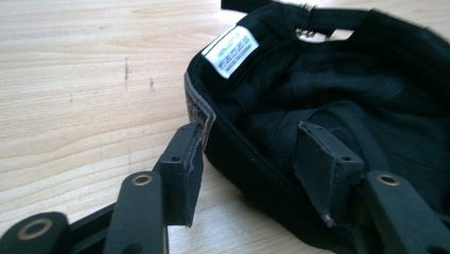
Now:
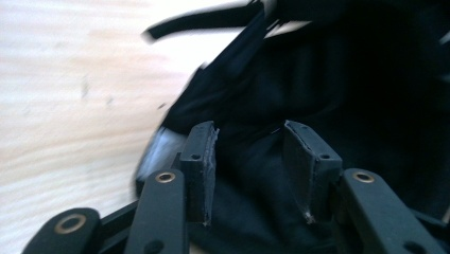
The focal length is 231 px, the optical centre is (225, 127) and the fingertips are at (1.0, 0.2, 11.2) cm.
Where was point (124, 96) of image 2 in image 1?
[167, 77]
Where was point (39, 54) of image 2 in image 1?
[84, 38]
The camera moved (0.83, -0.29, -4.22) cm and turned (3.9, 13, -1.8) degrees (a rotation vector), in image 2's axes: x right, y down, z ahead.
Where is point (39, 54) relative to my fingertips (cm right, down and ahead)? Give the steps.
Match in image 1: (84, 38)
Lens distortion: small
With the camera's turn undone = (84, 38) rotated by (-3.9, -13, 1.8) degrees = (8, 35)
Disparity in x = 8 - 39 = -31 px
Pixels from centre = 8 - 225 = -217 px
Depth = (focal length * move right - pixels from centre * move ahead) / disparity = (231 * 0.83 - (-217) * (-4.22)) / (-31) = (191.73 - 915.74) / (-31) = -724.01 / (-31) = 23.4 cm
Right of the camera: about -19.0 cm
Down from the camera: about -7.5 cm
From the fingertips = (right, down, depth) - fingertips = (-19.0, -7.5, 23.4) - (1.0, 0.2, 11.2) = (-20.0, -7.7, 12.2) cm
Would closing now pinch that exact spot? no
